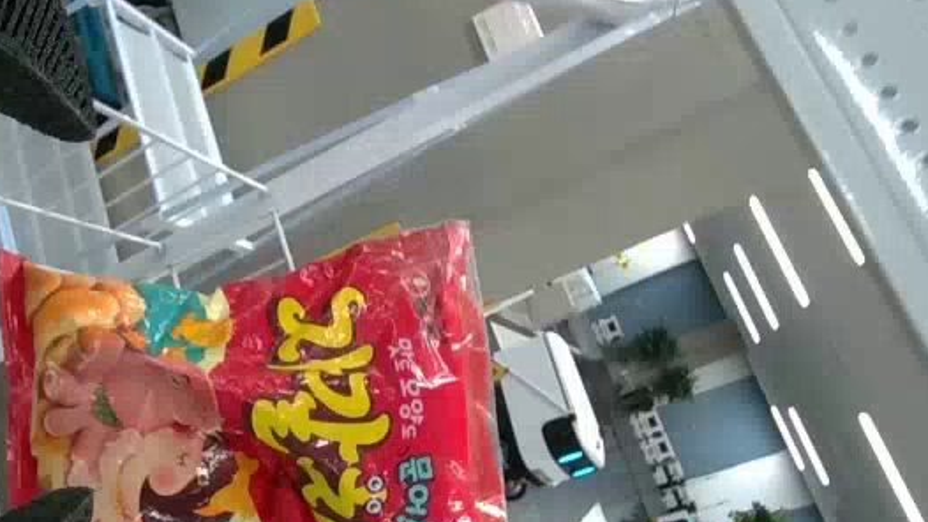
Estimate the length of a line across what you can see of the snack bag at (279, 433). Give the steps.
Physical size ~ 20.5 cm
Edges: (10, 451), (492, 419)
Size in the image = sqrt((492 - 10)**2 + (451 - 419)**2) = 483 px
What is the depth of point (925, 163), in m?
0.27
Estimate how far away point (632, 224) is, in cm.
178.0
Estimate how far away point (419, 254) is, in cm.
32.5
